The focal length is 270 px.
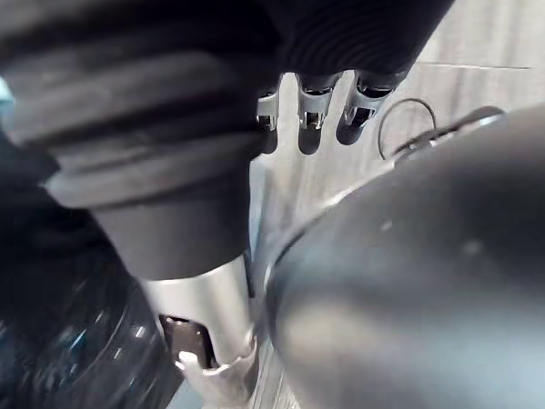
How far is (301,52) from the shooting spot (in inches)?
3.14

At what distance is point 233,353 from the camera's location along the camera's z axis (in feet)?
0.22

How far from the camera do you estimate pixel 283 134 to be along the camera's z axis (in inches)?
26.35

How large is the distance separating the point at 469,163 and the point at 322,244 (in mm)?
35

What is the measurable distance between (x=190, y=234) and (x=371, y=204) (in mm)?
43

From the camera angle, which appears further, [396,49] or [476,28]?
[476,28]

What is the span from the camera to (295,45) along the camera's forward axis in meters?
0.07

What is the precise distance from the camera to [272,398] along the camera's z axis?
61.6cm

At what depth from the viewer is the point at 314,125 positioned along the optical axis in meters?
0.19

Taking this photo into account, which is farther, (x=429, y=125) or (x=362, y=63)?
(x=429, y=125)

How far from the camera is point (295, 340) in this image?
63 millimetres

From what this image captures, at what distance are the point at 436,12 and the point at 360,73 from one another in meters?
0.04

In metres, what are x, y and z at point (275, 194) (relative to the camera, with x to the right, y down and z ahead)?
(0.006, -0.022, 0.662)

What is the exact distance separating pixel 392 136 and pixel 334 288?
60.6 centimetres

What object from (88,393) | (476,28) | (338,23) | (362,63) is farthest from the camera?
(476,28)

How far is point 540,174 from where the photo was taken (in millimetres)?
48

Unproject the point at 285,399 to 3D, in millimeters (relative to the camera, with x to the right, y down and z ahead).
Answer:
(28, 441, 609)

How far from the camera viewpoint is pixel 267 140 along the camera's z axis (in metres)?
0.18

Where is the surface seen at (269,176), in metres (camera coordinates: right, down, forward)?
(-0.007, -0.067, 0.670)

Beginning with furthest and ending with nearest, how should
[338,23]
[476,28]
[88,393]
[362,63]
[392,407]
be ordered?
1. [476,28]
2. [88,393]
3. [362,63]
4. [338,23]
5. [392,407]

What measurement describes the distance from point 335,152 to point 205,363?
604 mm

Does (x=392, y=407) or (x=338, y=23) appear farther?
(x=338, y=23)
